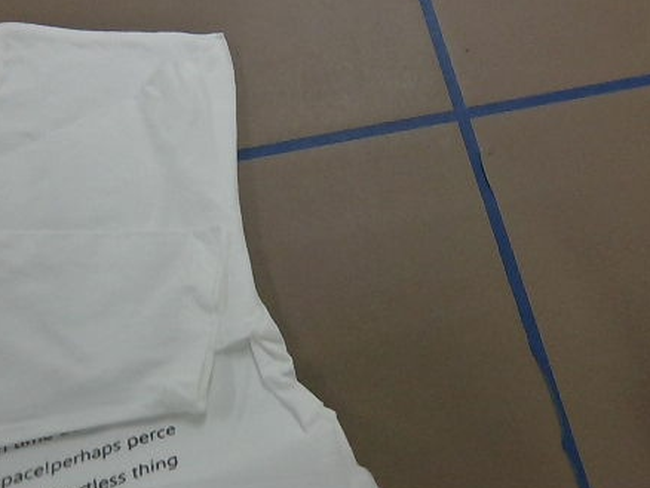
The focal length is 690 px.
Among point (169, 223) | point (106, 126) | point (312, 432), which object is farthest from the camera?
point (106, 126)

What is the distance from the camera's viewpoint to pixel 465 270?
0.495m

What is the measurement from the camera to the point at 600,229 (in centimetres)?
51.0

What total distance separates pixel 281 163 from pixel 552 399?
0.846 feet

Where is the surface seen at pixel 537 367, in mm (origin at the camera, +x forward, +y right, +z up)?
(471, 146, -85)

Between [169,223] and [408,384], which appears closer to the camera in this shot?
[408,384]

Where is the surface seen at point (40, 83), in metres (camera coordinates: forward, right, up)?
(0.546, -0.226, 0.127)

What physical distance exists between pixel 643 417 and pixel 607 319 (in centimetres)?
6.9

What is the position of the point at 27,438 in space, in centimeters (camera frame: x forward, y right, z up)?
(44.7, -19.4, -12.7)

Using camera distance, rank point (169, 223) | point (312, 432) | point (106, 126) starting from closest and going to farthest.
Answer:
point (312, 432) → point (169, 223) → point (106, 126)

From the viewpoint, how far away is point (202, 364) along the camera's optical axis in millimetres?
466

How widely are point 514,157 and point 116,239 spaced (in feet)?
1.000

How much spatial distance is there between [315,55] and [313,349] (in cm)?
24.4

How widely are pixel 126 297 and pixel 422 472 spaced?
0.762ft

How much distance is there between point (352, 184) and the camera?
518mm

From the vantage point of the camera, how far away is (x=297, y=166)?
0.523m

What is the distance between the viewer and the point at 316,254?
0.498 meters

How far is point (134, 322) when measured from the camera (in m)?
0.473

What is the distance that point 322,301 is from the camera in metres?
0.485

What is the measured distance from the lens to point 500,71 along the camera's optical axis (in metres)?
0.558

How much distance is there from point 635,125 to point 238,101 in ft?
1.034

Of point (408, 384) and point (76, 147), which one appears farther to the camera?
point (76, 147)

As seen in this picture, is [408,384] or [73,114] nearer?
[408,384]
